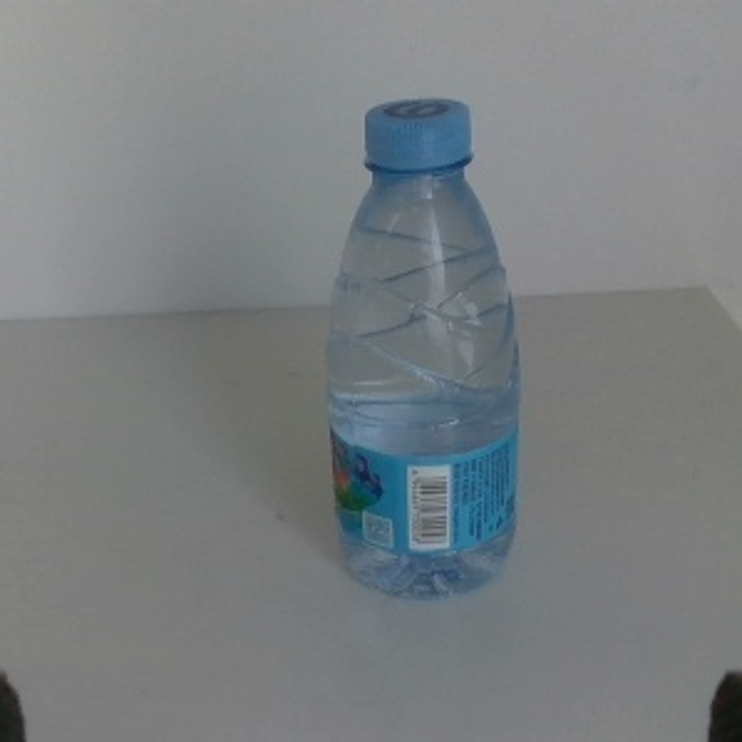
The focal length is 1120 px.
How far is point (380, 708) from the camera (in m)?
0.35
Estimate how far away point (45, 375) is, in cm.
58.9
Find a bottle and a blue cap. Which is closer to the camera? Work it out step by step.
Bottle: at (420, 351), depth ≈ 35.3 cm
Blue cap: at (415, 127), depth ≈ 32.1 cm
Compare the depths: 32.1 < 35.3
Closer to the camera: blue cap
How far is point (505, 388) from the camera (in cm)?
36.8
